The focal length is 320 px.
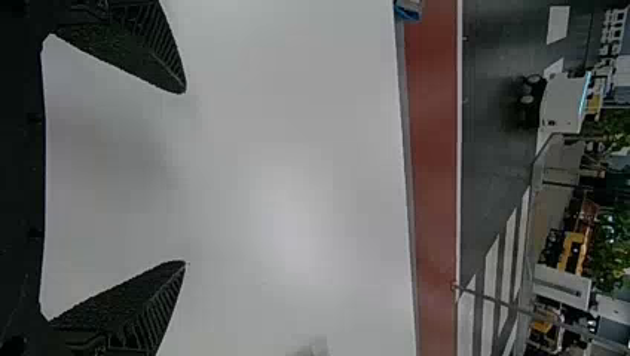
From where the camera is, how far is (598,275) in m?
7.102

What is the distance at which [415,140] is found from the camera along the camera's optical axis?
2216 millimetres

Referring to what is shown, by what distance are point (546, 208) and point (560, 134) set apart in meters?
1.608

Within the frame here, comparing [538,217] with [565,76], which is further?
[538,217]

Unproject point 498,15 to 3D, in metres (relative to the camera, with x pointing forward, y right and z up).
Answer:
(3.146, 1.809, 1.595)

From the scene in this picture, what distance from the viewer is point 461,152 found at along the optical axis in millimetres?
2852

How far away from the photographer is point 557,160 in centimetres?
670.2

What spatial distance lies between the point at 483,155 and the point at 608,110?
5.901 metres

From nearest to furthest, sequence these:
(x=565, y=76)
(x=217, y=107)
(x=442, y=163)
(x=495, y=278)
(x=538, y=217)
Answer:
(x=217, y=107) → (x=442, y=163) → (x=565, y=76) → (x=495, y=278) → (x=538, y=217)

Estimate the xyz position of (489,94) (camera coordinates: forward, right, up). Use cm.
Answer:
(321.7, 175.4, 83.2)

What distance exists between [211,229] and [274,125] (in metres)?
0.101

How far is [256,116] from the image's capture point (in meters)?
0.265

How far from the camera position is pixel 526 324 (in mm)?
6537

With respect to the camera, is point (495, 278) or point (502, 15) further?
point (495, 278)

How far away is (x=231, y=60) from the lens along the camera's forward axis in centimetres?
24.1

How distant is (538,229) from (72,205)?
24.954 feet

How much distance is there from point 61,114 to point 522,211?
6099 mm

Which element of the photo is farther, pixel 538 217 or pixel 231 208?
pixel 538 217

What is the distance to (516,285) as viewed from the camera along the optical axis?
18.025 ft

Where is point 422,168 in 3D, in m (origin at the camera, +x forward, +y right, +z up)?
(2.353, 0.786, 0.061)

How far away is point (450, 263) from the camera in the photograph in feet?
10.122

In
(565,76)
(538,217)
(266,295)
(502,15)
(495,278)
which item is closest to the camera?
(266,295)

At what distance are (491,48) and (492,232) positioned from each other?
7.140 feet
